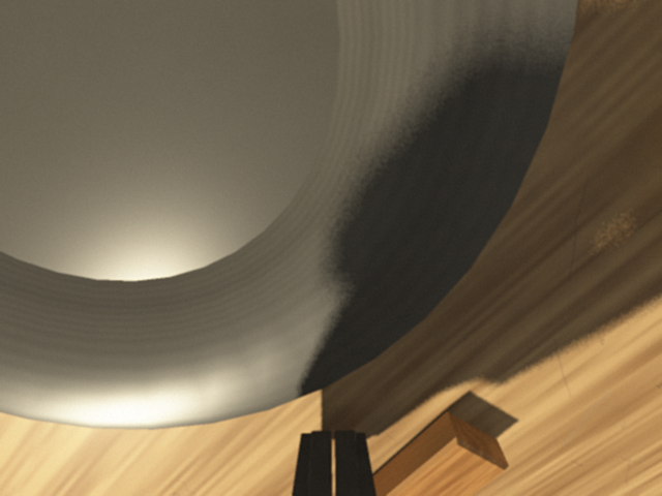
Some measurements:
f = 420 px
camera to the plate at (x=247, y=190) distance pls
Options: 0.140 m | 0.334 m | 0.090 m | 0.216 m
0.090 m
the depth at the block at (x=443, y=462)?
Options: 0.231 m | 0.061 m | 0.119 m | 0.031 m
0.119 m
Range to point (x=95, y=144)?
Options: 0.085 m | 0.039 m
0.085 m
